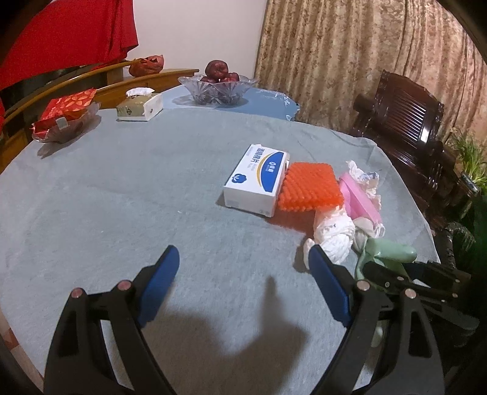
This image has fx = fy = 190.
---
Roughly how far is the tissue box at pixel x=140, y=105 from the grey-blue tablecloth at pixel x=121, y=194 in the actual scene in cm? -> About 30.7 centimetres.
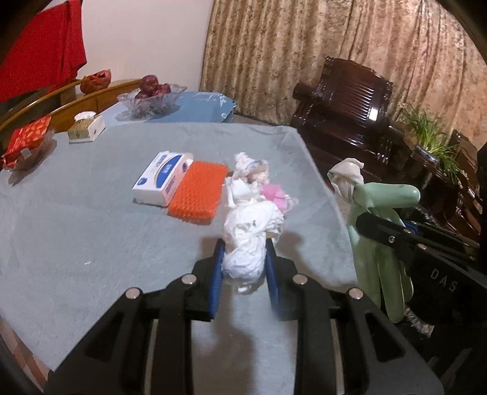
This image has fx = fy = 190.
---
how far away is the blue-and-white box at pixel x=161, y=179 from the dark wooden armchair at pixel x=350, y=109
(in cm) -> About 179.4 centimetres.
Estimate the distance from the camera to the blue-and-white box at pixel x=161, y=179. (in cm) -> About 25.8 centimetres.
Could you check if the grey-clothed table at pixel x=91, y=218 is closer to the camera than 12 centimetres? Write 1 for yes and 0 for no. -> 0
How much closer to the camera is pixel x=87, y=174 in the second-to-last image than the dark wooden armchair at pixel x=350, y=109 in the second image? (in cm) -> 116.9 centimetres.
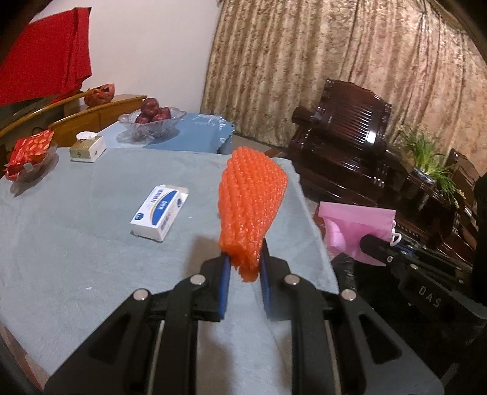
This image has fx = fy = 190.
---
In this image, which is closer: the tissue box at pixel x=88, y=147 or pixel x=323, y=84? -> The tissue box at pixel x=88, y=147.
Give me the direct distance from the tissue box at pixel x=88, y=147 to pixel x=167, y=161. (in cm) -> About 27.9 centimetres.
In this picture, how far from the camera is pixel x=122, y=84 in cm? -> About 124.1 centimetres.
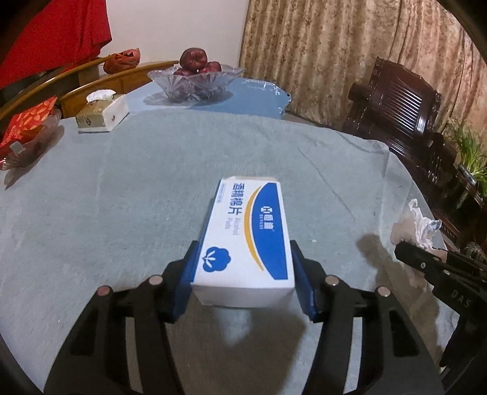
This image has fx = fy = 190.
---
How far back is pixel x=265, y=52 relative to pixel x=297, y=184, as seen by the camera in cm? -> About 146.6 centimetres.
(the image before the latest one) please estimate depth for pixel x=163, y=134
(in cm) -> About 60.8 centimetres.
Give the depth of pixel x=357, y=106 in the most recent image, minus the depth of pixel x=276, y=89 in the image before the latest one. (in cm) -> -93.1 centimetres.
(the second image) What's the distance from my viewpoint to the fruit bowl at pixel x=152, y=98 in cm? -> About 47.7 centimetres.
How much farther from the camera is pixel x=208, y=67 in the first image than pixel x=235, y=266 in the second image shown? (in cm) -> 39.4 centimetres.
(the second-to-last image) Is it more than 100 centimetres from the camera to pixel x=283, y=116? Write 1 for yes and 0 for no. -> 1
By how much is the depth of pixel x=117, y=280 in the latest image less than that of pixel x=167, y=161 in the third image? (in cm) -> 34.7 centimetres.
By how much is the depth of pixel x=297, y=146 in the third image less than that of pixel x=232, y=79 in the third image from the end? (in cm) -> 73.4 centimetres.
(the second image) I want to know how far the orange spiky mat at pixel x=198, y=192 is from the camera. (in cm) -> About 26.9 centimetres.
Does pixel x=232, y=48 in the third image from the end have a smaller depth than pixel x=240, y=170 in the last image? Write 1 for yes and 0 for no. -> 0
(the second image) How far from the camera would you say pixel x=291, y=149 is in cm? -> About 41.2 centimetres.
